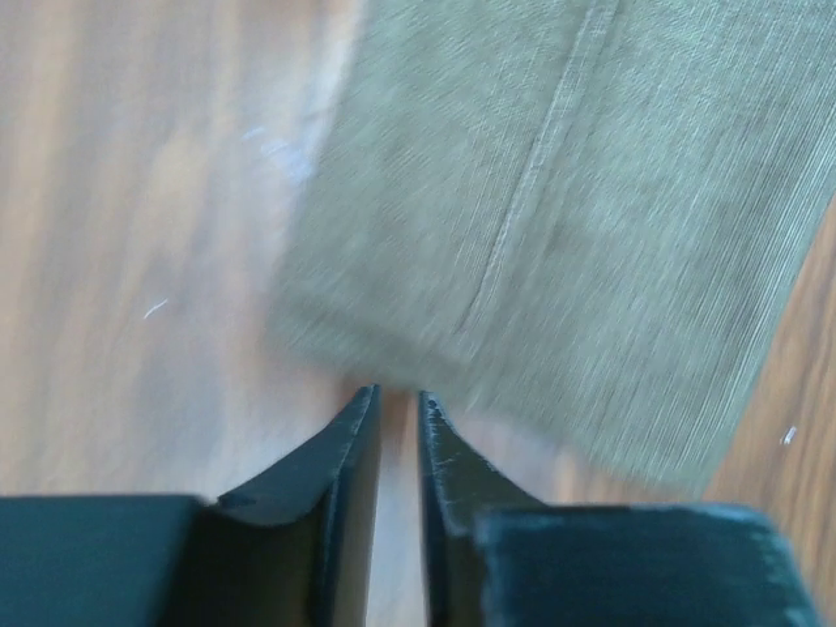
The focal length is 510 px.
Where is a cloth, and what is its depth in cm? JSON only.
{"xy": [567, 196], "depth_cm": 17.1}
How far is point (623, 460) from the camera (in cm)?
18.1
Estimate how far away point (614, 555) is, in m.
0.032
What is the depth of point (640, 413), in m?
0.179
